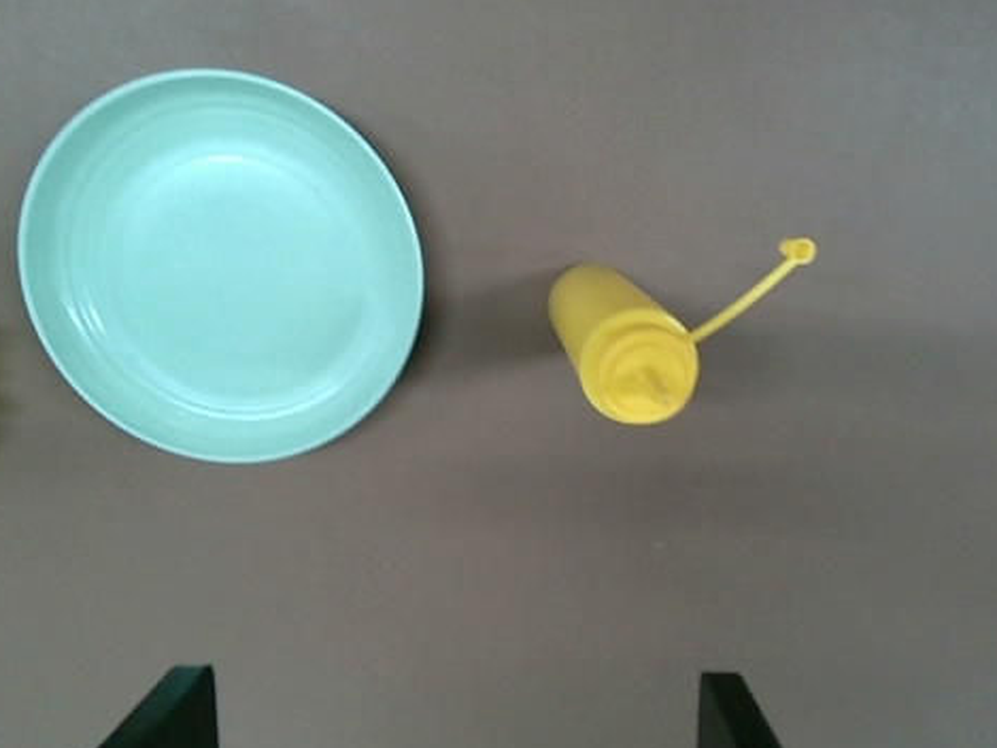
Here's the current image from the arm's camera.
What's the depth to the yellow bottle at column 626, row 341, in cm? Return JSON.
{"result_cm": 31.5}
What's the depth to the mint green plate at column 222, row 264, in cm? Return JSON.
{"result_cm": 43.3}
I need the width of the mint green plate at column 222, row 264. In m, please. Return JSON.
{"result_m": 0.199}
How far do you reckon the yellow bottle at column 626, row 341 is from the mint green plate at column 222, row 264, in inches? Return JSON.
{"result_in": 9.3}
